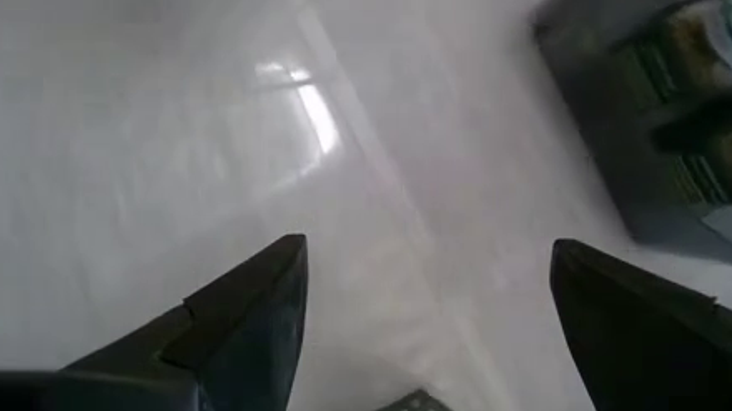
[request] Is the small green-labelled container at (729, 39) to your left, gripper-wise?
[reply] no
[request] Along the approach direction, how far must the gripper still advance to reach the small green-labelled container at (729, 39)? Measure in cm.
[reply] 15.5 cm
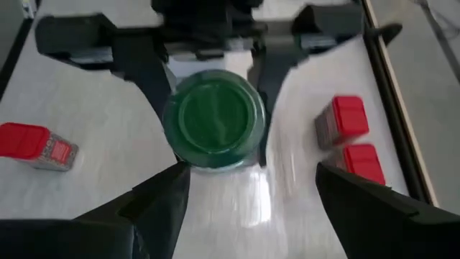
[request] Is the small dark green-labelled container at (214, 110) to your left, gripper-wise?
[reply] yes
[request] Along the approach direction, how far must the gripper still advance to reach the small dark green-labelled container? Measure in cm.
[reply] 0.5 cm
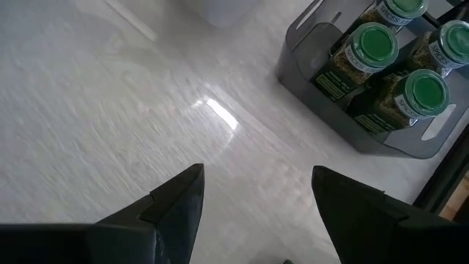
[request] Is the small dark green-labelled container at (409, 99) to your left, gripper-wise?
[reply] no
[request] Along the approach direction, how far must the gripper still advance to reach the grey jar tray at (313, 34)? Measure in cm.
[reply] 26.8 cm
